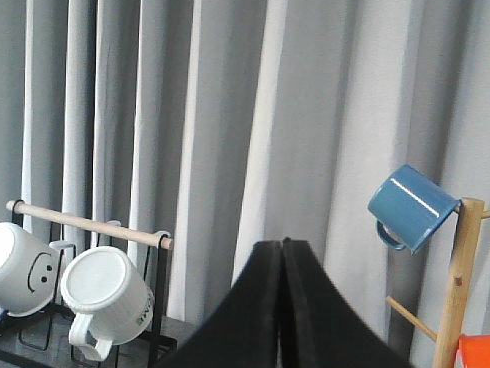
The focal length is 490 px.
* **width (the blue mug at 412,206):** 70mm
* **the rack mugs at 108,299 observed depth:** 523mm
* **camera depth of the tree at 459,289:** 490mm
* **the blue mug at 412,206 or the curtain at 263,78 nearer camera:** The blue mug
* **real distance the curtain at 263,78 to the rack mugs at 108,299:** 332mm
